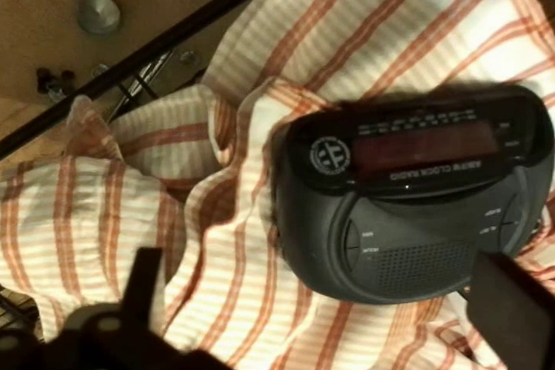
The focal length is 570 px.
The physical width of the clock comes out to 13.6 cm.
The depth of the clock is 26.5 cm.
